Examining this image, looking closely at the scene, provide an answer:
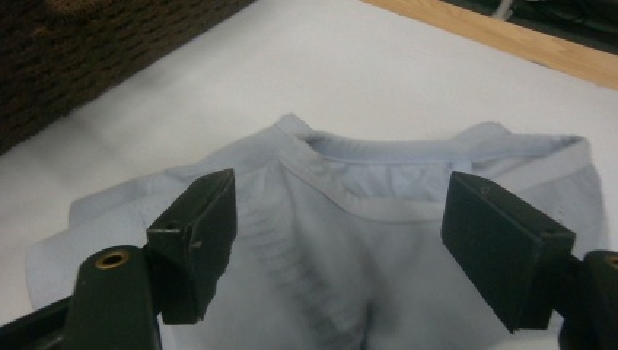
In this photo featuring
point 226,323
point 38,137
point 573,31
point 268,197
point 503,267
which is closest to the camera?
point 503,267

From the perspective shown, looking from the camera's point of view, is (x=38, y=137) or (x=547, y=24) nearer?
(x=38, y=137)

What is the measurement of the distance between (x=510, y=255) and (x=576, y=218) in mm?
190

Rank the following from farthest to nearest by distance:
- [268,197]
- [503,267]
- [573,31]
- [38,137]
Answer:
[573,31]
[38,137]
[268,197]
[503,267]

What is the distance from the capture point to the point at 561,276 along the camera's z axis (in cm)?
6.7

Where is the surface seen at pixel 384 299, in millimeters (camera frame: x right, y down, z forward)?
(44, 73, 184)

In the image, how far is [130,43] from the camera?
0.280 m

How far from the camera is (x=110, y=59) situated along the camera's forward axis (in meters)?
0.273

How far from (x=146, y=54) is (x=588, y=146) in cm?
38.3

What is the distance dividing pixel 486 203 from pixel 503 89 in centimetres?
25.6

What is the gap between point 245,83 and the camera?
292 millimetres

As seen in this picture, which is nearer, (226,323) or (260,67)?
(226,323)

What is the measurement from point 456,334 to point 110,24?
0.336 meters

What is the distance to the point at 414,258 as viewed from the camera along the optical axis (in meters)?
0.194

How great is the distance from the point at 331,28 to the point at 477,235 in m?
0.312

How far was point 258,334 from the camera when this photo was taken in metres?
0.174

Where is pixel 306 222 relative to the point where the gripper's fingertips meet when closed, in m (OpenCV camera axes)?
(-0.010, 0.024, 0.092)

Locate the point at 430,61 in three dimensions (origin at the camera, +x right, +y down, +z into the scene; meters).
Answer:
(0.119, -0.110, 0.308)

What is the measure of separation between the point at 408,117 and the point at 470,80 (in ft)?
0.261

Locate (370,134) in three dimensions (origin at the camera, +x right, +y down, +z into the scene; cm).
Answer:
(5.0, -3.2, 25.5)

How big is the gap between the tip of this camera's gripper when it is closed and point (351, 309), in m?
0.100

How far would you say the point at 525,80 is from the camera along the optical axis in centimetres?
29.1

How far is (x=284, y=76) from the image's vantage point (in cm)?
29.7

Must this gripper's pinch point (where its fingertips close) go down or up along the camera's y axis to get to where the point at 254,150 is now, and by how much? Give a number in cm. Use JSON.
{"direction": "up", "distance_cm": 2.4}

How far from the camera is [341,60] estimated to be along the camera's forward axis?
31.1 centimetres

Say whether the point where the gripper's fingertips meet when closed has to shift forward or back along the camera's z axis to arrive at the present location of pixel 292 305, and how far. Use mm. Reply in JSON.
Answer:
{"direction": "forward", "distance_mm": 70}

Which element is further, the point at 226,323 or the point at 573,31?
the point at 573,31
